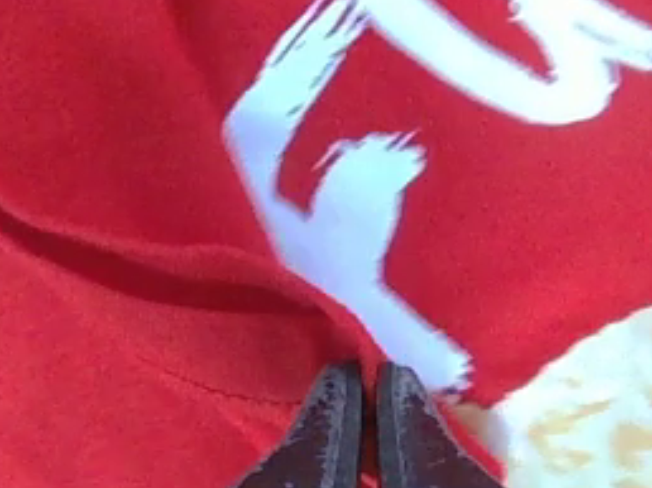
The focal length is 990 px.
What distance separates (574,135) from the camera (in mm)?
166

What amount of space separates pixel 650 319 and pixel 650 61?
0.04 m

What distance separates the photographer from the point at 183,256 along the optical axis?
167 millimetres

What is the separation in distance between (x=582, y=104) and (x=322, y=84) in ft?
0.14

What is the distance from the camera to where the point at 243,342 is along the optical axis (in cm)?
16.5

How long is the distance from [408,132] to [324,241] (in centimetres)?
2.3

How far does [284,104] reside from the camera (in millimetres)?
171

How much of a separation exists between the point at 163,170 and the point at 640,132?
8.1 centimetres

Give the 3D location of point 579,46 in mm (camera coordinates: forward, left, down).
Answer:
(166, -43, -33)

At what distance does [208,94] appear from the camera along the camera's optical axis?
0.17 meters

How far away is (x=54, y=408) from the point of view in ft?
0.57

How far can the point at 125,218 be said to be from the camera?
169 millimetres

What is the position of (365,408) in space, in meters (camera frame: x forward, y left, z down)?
(0.129, -0.005, 0.022)

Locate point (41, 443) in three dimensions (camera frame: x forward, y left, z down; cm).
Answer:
(17.3, 4.9, 3.5)

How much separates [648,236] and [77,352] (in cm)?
10.0

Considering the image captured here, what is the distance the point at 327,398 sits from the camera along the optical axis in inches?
4.98

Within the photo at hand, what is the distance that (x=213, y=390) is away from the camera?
6.66 inches

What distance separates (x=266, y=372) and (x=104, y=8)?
66mm
